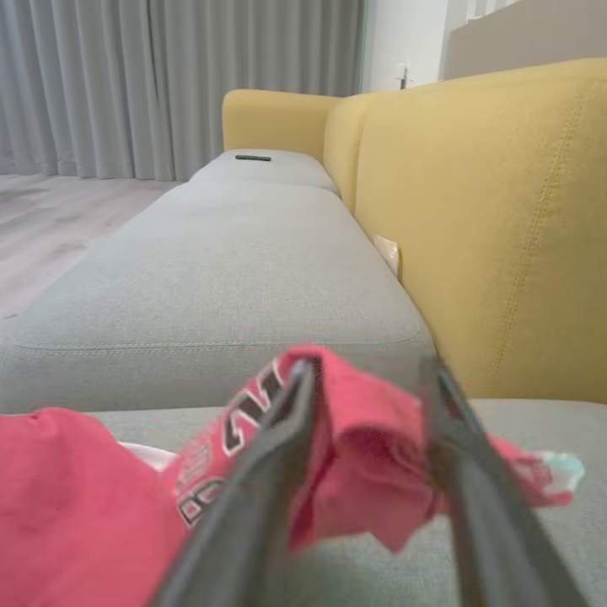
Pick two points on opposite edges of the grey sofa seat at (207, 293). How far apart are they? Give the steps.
Actual size ≈ 51.2 cm
Opposite edges: (34, 302), (398, 284)
Size in pixels = √((398 − 34)² + (302 − 284)²) = 364 px
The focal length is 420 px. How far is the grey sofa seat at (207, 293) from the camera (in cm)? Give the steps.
Depth = focal length × actual size ÷ size in pixels = 420 × 51.2 ÷ 364 = 59.1 cm
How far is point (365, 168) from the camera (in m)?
1.297
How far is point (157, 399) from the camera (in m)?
0.483
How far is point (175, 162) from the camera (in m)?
3.309
